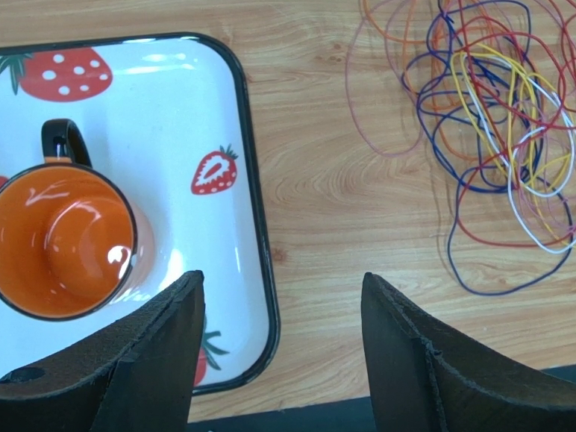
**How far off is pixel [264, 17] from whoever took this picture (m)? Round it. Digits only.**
0.39

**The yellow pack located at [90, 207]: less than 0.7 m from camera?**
no yellow pack in this image

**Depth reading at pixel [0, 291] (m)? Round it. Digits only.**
0.26

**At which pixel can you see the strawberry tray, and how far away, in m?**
[238, 119], 0.37 m

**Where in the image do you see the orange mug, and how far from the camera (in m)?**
[59, 239], 0.34 m

